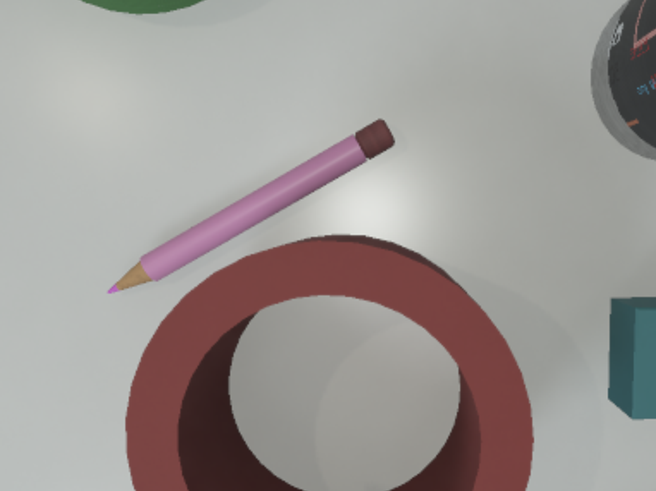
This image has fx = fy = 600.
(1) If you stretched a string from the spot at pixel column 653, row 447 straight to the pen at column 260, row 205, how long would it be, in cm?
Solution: approximately 14.9 cm
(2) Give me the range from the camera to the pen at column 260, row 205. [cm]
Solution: approximately 18.4 cm
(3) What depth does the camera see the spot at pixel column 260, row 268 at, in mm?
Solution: approximately 146 mm
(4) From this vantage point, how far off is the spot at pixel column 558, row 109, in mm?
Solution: approximately 182 mm
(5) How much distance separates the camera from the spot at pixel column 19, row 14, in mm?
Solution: approximately 199 mm
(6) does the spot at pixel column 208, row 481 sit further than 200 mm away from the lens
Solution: no
